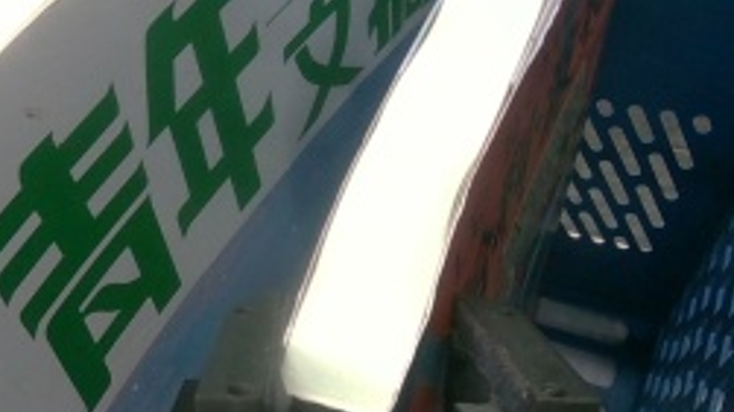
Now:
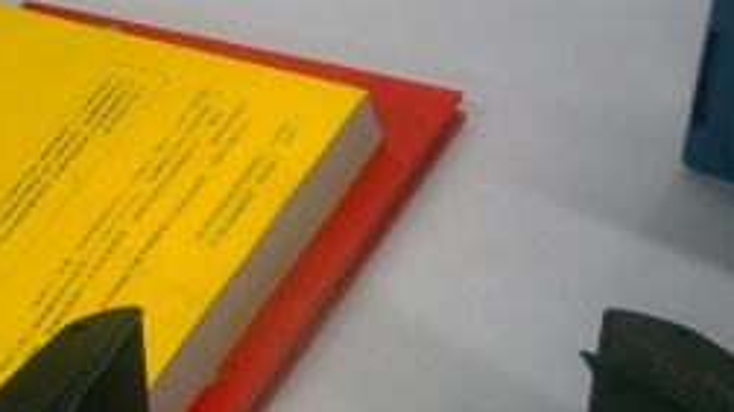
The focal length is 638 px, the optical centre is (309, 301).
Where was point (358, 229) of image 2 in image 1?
out of view
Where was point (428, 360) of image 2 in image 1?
out of view
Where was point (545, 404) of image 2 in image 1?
out of view
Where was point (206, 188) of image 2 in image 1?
out of view
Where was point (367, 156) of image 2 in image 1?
out of view
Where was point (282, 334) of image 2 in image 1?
out of view
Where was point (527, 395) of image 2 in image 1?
out of view
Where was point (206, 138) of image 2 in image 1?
out of view
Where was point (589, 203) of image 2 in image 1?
out of view
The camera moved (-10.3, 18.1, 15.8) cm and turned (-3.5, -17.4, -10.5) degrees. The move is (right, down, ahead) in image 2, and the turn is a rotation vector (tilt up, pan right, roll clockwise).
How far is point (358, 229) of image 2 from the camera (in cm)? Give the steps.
In image 1: out of view, so can't triangulate
Depth ≈ 17.0 cm
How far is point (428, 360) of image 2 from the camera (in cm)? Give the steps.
In image 1: out of view, so can't triangulate
Depth ≈ 15.7 cm
